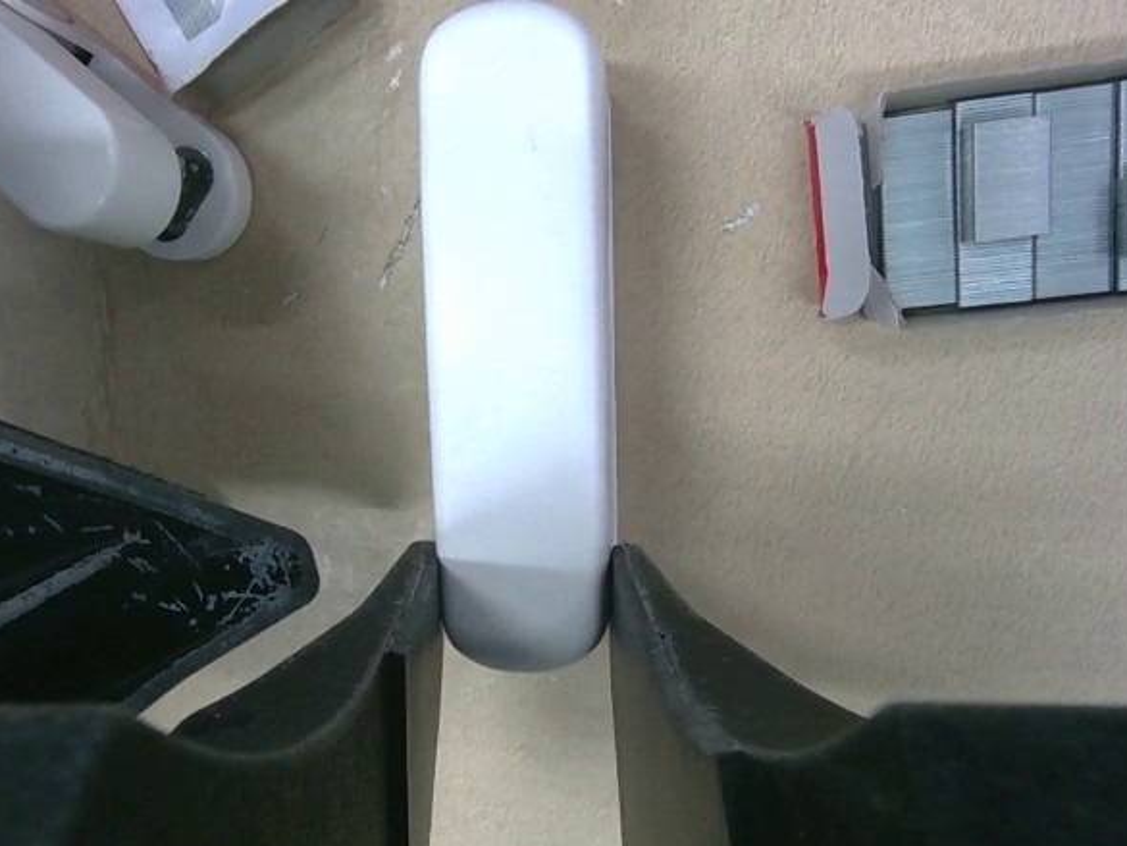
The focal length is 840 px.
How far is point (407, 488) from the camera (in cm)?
17.6
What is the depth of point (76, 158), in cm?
12.9
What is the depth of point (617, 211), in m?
0.159
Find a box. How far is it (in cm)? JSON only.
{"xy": [842, 135], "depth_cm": 14.0}
